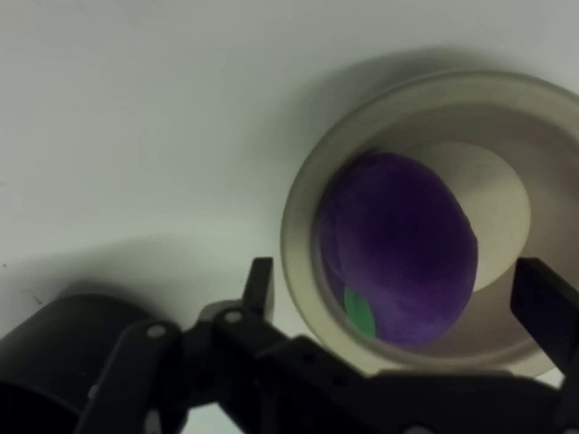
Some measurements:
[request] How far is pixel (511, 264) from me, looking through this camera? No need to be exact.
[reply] 23 centimeters
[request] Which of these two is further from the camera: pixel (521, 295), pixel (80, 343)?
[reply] pixel (80, 343)
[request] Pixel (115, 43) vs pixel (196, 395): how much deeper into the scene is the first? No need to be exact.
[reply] 10 centimeters
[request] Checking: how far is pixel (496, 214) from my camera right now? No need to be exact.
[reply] 22 centimeters
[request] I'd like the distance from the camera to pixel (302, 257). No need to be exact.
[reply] 20 centimeters
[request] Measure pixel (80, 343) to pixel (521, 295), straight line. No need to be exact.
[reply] 20 centimeters
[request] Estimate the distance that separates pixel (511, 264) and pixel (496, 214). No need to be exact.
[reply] 3 centimeters
